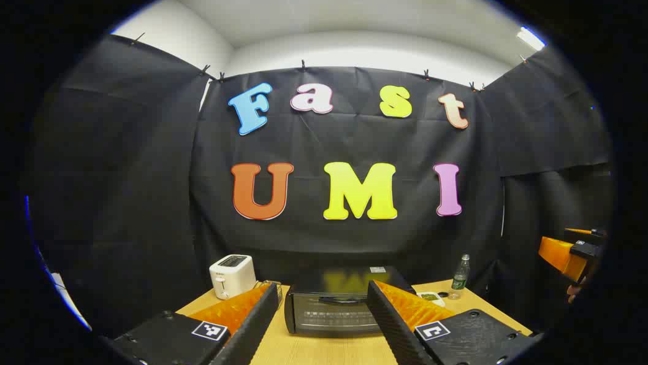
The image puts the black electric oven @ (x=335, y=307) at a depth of 38.4 cm.
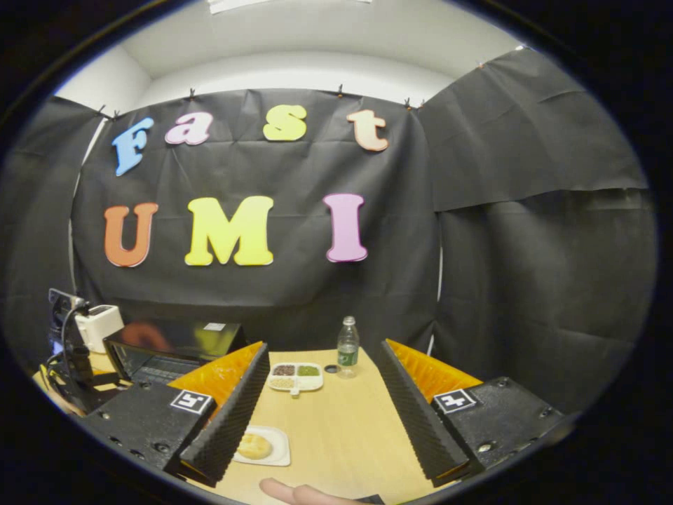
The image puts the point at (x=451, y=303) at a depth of 85.8 cm.
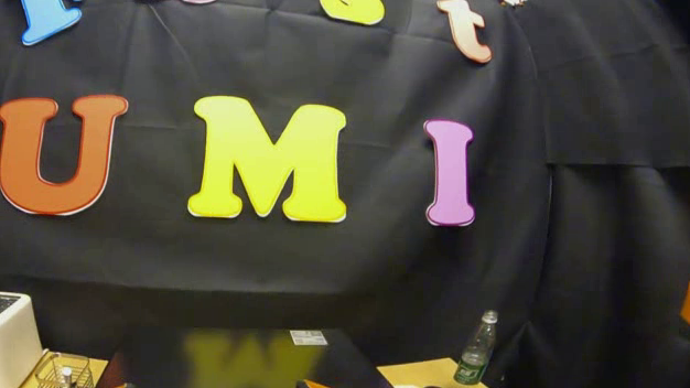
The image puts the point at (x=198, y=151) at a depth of 67.7 cm.
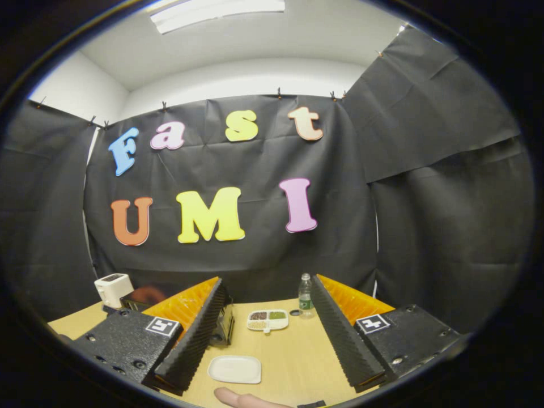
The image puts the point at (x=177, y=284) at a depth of 77.6 cm.
